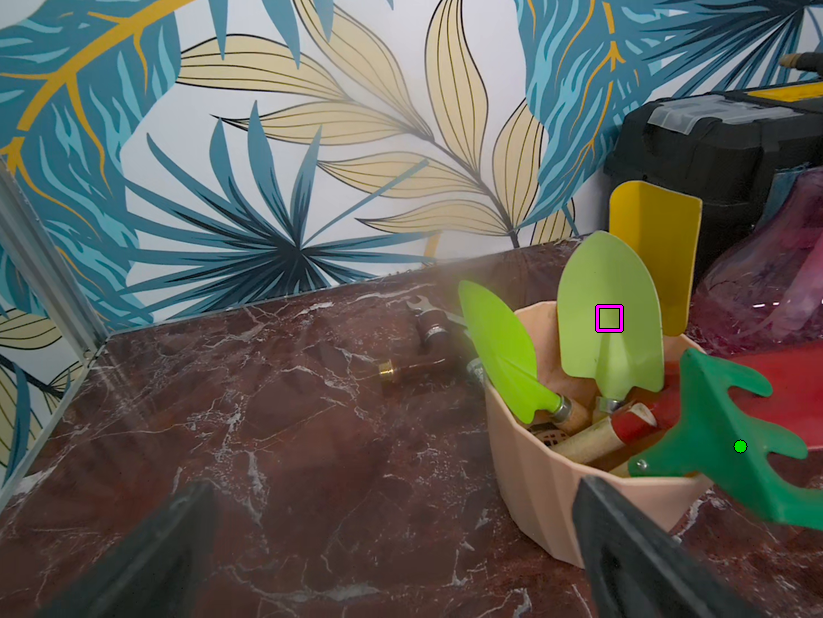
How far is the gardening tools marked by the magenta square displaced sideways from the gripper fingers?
5.9 in right
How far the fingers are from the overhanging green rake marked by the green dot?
6.1 in
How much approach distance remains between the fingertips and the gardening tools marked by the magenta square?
6.3 in
